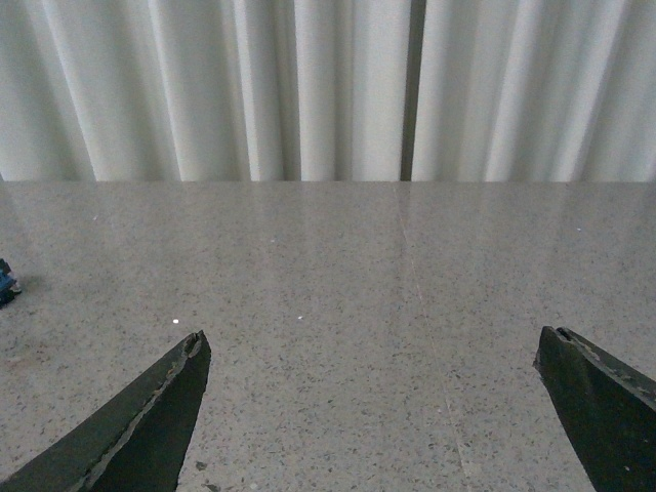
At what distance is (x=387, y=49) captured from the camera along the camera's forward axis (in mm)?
573

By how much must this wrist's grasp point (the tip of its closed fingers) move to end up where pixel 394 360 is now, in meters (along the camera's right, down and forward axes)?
(0.042, 0.062, 0.212)

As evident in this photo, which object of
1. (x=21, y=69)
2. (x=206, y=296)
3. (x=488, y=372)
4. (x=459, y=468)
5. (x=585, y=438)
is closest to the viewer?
(x=585, y=438)

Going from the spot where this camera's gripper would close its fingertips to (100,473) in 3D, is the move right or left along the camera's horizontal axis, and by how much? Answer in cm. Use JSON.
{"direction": "left", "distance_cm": 4.2}

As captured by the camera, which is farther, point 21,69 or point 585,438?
point 21,69

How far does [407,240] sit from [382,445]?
0.269 metres

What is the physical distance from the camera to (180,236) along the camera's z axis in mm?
492

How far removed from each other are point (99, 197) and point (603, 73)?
749 mm

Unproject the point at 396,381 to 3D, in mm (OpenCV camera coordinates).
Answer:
(49, 95, 294)

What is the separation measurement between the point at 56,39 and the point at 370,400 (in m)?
0.633

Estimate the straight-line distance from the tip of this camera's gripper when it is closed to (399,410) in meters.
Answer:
0.196

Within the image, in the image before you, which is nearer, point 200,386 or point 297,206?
point 200,386

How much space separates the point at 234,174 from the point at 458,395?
55.2 cm

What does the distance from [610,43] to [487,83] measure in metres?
0.161

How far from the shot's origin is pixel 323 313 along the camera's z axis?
36.3cm

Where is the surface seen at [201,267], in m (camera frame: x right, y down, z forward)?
(-0.134, 0.017, 0.432)

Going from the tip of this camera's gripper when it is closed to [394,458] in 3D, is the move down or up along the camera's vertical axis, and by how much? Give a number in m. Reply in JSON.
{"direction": "down", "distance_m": 0.102}

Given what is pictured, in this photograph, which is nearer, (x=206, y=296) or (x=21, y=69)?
(x=206, y=296)

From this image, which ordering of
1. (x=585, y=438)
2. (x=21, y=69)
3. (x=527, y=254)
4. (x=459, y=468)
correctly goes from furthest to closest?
(x=21, y=69)
(x=527, y=254)
(x=459, y=468)
(x=585, y=438)

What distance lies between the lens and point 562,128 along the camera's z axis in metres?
0.634

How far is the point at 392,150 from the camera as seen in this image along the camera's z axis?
2.117ft

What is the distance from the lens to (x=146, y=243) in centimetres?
47.8

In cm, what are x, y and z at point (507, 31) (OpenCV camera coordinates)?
(25.2, -30.8, 56.7)

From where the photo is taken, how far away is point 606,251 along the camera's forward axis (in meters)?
0.454

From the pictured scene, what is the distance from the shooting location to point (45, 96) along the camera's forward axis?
637mm

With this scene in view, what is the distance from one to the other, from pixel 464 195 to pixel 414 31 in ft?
0.799

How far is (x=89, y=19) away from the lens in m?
0.564
